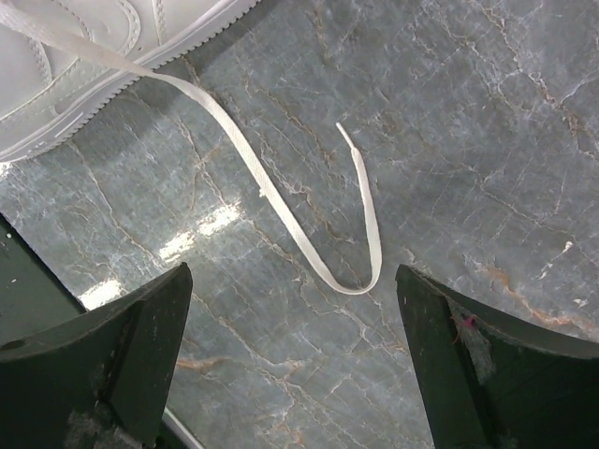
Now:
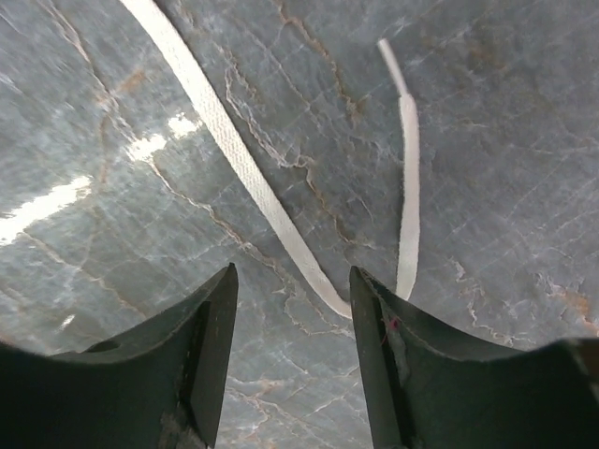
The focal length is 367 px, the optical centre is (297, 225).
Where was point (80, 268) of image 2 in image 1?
hidden
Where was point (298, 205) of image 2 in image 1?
[303, 216]
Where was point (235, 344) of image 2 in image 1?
[268, 327]
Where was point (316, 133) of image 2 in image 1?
[310, 172]
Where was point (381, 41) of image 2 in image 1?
[337, 123]
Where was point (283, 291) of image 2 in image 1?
[298, 279]
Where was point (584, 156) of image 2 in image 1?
[462, 174]
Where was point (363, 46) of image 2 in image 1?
[329, 126]
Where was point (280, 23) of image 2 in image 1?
[287, 119]
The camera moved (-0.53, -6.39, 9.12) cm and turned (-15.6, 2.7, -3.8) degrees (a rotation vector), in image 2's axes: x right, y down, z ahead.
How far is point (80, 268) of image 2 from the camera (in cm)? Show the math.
Same point in image 1: hidden, so can't triangulate
Estimated depth ≈ 16.2 cm
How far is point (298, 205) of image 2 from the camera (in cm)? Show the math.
Same point in image 1: (303, 216)
Lens distortion: small
With the camera's turn undone = (303, 216) rotated by (15.6, -2.7, 3.8) degrees = (290, 113)
Shift in y = 113 − 205 = -92 px
Pixels from centre = 113 − 225 = -112 px
Depth = (focal length × move down − pixels from centre × move ahead) ÷ shift = (367 × (-6.39) − (-112) × 9.12) ÷ (-92) = (-2345.13 − (-1021.44)) ÷ (-92) = -1323.69 ÷ (-92) = 14.4 cm
